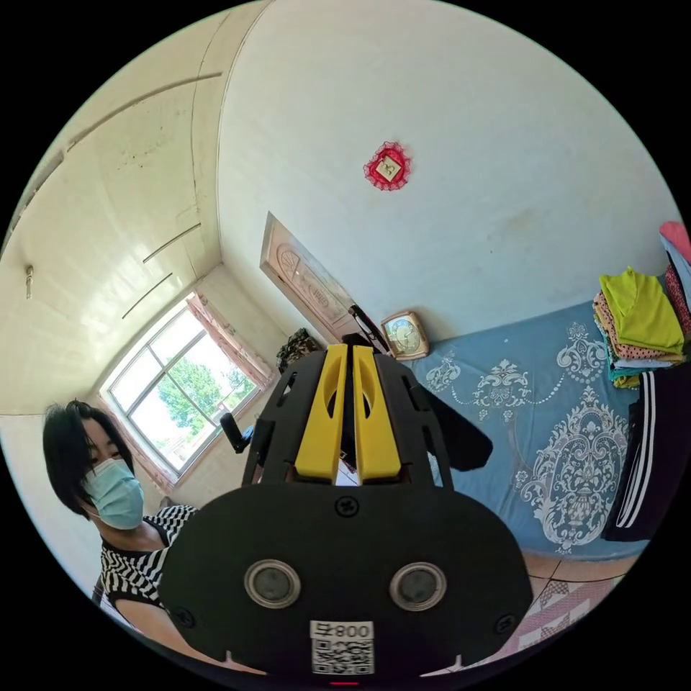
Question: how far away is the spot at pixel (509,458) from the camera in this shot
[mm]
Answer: 437 mm

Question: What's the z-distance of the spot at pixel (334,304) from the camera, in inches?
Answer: 78.3 in

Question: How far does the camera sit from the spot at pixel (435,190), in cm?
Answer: 68.5 cm

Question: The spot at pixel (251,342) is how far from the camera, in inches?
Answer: 123.3 in

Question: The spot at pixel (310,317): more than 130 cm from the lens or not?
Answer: Yes

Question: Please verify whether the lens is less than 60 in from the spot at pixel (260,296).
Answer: No

